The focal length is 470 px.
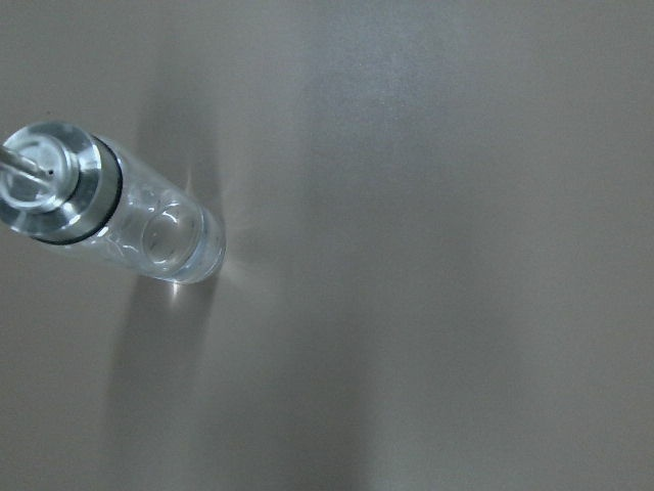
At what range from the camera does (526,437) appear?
1.068 feet

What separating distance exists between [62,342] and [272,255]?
0.171 m

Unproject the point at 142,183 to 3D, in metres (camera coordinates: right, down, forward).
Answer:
(-0.092, -0.030, 0.235)

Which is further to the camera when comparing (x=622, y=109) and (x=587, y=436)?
(x=622, y=109)

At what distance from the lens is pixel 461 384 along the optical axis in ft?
1.094

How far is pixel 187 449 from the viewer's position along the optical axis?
33.7cm

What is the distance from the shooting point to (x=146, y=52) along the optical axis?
388mm

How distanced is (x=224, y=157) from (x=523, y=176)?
0.229 meters

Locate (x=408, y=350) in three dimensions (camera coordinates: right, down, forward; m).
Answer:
(0.057, 0.076, 0.339)

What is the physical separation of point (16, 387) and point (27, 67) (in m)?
0.259

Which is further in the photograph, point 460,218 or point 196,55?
point 196,55

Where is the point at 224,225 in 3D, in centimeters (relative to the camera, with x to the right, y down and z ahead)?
(-7.9, -1.4, 36.1)

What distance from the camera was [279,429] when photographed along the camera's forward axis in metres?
0.336

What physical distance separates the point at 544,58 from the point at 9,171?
36.3 centimetres

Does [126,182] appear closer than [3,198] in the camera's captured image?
No

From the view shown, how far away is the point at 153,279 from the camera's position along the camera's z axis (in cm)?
35.8

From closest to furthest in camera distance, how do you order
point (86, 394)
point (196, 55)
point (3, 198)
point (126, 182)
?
point (3, 198) < point (126, 182) < point (86, 394) < point (196, 55)

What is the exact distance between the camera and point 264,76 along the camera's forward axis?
379 mm

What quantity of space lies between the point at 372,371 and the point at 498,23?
0.945 feet

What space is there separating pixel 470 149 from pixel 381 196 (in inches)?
3.01

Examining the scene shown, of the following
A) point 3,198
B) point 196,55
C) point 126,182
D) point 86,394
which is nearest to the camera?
point 3,198

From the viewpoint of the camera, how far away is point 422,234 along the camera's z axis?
351mm

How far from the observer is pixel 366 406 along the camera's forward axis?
0.335m
